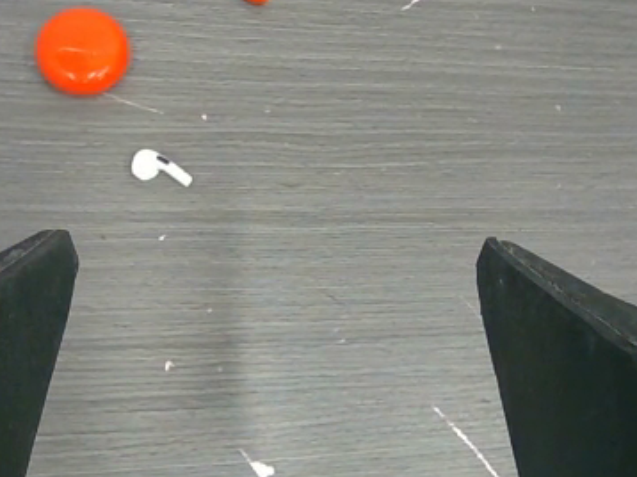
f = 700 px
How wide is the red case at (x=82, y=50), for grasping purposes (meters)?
roughly 0.049m
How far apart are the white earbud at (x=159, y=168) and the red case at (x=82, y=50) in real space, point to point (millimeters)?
roughly 74mm
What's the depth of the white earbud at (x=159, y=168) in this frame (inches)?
roughly 14.5in
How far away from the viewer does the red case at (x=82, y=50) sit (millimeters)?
roughly 368mm
